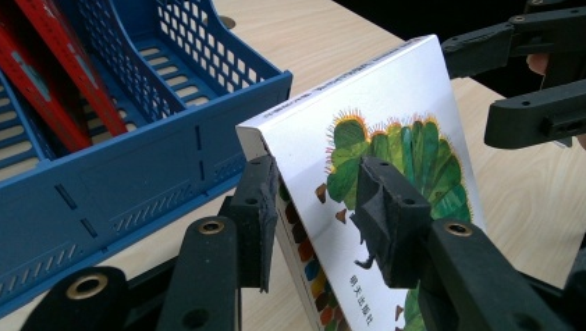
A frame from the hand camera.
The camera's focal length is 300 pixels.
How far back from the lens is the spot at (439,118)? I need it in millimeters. 165mm
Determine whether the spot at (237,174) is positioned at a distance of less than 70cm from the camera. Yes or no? Yes
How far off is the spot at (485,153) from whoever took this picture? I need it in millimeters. 355mm
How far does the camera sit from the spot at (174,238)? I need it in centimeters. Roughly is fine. 23cm
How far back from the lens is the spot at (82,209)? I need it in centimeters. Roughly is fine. 18cm
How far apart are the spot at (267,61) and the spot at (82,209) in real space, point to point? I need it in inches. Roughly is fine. 7in
